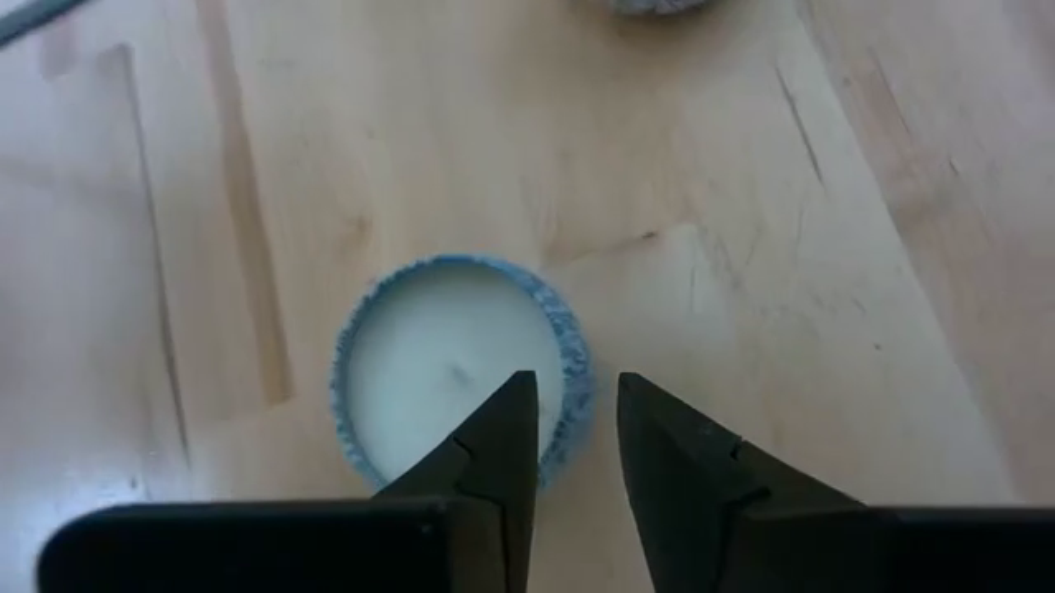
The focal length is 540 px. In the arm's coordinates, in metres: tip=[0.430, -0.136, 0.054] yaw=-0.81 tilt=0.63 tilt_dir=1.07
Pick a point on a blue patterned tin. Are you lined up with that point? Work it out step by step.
Blue patterned tin: pixel (459, 391)
Spot straight below the gripper: (583, 395)
Offset right in the image ≈ -0.028 m
Offset up in the image ≈ 0.001 m
Image right, in the arm's axes = (cos(yaw), sin(yaw)) = (cos(-0.81), sin(-0.81)) = (0.689, -0.724)
Image up, in the arm's axes = (-sin(yaw), cos(yaw)) = (0.724, 0.689)
Move = offset right × image right + offset up × image up = -0.028 × (0.689, -0.724) + 0.001 × (0.724, 0.689) = (-0.019, 0.021) m
Goal = tip + move = (0.430, -0.136) + (-0.019, 0.021) = (0.411, -0.115) m
Distance to move = √((-0.019)² + 0.021²) = 0.028 m
Lined up (within 0.02 m)? 0.028 ≥ 0.02, so no
